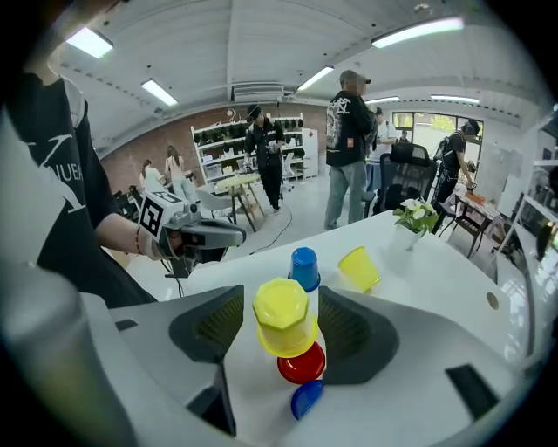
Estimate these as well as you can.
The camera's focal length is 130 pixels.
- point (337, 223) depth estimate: 186 centimetres.
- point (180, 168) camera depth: 242 centimetres.
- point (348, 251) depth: 34 centimetres.
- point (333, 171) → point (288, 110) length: 356 centimetres.
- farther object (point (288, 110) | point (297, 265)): Point (288, 110).
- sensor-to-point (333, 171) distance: 122 centimetres.
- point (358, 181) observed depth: 106 centimetres.
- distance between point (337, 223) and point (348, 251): 167 centimetres.
